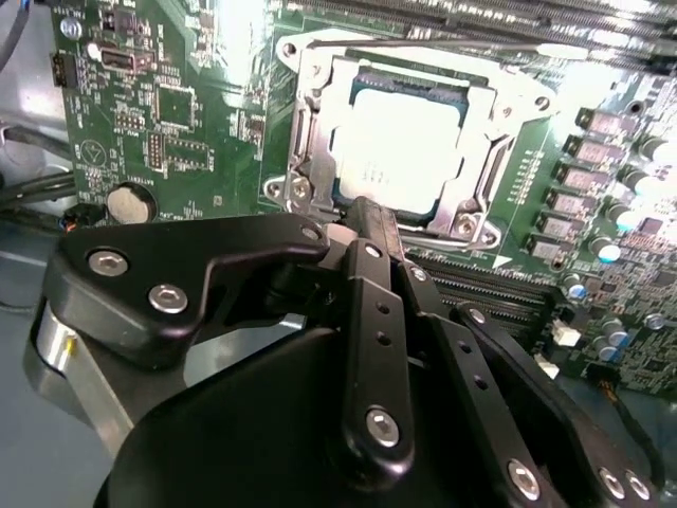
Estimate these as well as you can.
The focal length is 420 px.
Camera-wise, the spot at (657, 35) or the spot at (478, 409), which is closer?
Answer: the spot at (478, 409)
Camera-wise, the spot at (420, 454) or the cpu at pixel (407, 139), which is closer?
Answer: the spot at (420, 454)
Camera-wise, the spot at (253, 266) or the spot at (255, 105), which is closer?
Answer: the spot at (253, 266)
Can you measure the spot at (478, 409) to the cpu at pixel (407, 139)?
Answer: 4.2 inches
